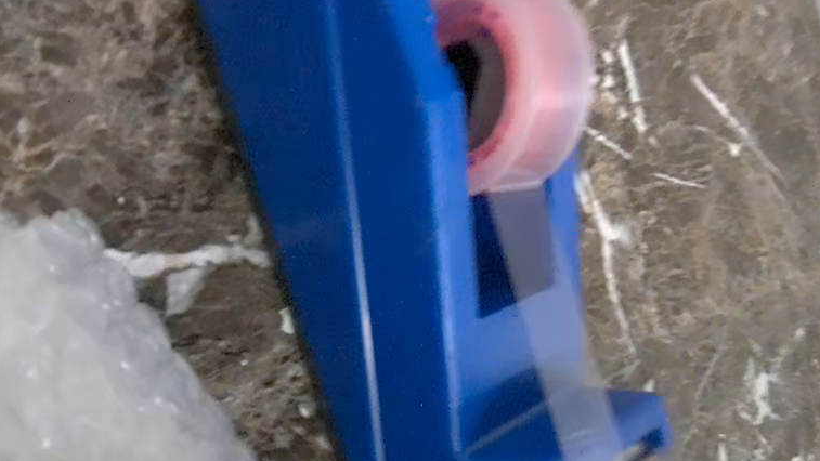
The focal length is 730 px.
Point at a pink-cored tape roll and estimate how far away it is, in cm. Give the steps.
Location: (505, 17)
Edge pixels: (475, 81), (592, 56)
Apparent size = sqrt((592 - 475)^2 + (81 - 56)^2) = 120 px
Real size ≈ 2.5 cm
Distance from the camera = focal length * real size / apparent size = 730 * 2.5 / 120 = 15.2 cm
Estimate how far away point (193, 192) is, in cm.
18.5
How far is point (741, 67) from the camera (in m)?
0.377
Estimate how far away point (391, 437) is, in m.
0.180
